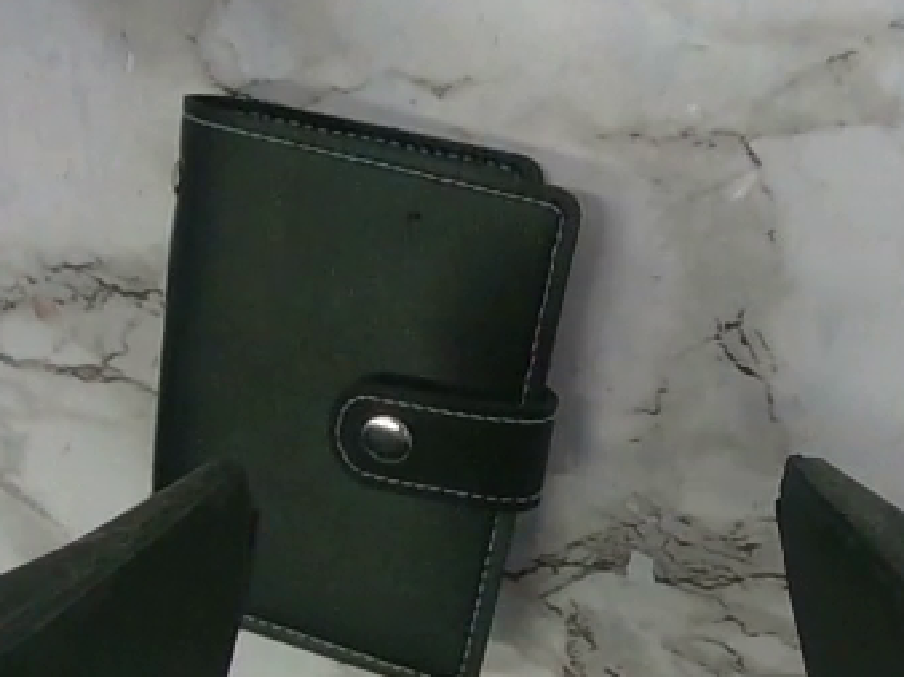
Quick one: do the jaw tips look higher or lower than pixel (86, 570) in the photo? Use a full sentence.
In the photo, the jaw tips appear higher than pixel (86, 570).
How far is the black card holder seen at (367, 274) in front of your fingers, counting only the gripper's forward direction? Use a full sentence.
Along the tool axis, the black card holder sits beyond the tool tip by 0.054 m.
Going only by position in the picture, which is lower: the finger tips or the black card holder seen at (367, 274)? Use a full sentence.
The finger tips are lower in the picture.
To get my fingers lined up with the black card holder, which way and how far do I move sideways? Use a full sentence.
Compared with the fingertips, the black card holder sits off to the side by 0.028 m left.
